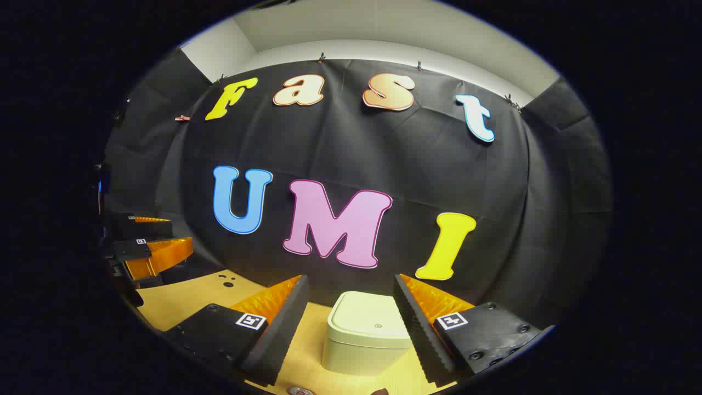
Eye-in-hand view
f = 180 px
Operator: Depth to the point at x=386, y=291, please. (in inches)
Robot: 23.5
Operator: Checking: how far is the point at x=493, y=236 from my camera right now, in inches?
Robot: 20.4
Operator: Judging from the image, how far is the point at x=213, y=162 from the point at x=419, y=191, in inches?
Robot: 33.7
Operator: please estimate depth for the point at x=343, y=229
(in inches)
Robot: 22.9
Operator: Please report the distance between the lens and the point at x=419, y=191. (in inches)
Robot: 21.6
